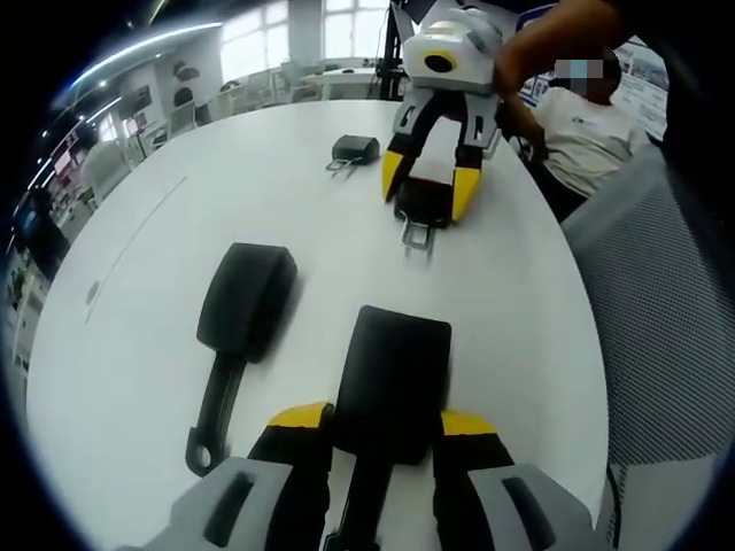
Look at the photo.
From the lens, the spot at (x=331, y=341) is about 5.8 inches away.
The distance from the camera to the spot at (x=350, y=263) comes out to 7.1 inches.
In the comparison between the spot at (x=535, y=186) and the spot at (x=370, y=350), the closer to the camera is the spot at (x=370, y=350).
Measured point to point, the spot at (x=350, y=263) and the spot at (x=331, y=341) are 2.5 inches apart.
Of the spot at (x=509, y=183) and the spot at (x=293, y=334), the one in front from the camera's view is the spot at (x=293, y=334).
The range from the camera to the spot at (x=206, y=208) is 9.0 inches.
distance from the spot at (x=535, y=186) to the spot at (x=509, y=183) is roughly 2.2 inches
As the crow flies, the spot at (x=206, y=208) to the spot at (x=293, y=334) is 8.7 inches.
